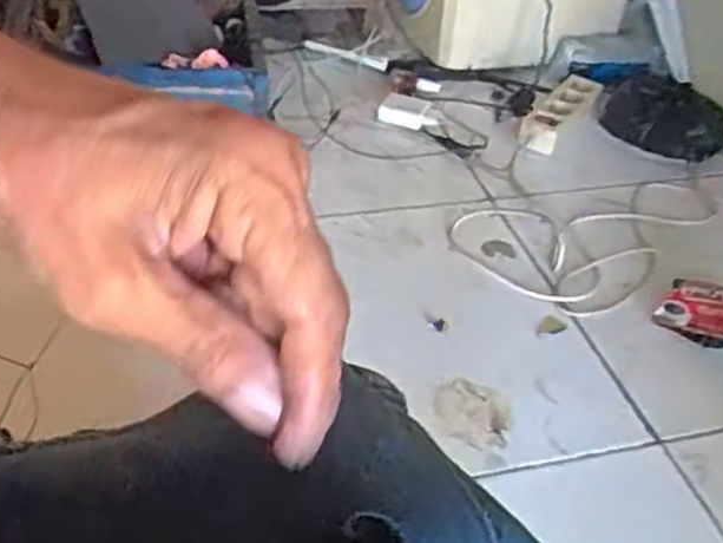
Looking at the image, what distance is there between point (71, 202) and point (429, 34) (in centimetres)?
118.3

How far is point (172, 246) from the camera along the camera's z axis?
0.726ft

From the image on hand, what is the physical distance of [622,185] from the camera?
1.148m

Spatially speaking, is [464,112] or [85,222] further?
[464,112]

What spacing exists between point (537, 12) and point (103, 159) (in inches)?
42.34

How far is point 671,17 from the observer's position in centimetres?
126.9

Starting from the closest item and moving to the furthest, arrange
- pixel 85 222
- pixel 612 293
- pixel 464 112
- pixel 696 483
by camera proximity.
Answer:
1. pixel 85 222
2. pixel 696 483
3. pixel 612 293
4. pixel 464 112

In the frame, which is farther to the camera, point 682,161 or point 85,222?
point 682,161

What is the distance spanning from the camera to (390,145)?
1.190m

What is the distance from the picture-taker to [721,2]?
3.930 feet

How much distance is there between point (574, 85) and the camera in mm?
1257

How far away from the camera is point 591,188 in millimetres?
1147

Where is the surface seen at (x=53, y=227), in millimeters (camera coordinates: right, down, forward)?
(-73, -10, 207)

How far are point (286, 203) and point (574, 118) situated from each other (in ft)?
3.521

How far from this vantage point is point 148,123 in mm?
209

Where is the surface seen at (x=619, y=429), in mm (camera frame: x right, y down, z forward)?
(243, 148, 841)

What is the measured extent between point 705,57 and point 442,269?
0.523 meters

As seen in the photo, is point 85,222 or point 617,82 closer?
point 85,222

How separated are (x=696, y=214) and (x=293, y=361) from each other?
0.996m

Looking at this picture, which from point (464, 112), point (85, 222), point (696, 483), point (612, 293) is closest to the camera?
point (85, 222)

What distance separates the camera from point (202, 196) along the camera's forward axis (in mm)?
207

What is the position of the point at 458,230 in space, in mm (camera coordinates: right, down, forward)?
(115, -48, 1055)

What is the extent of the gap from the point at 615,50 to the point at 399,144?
396 mm
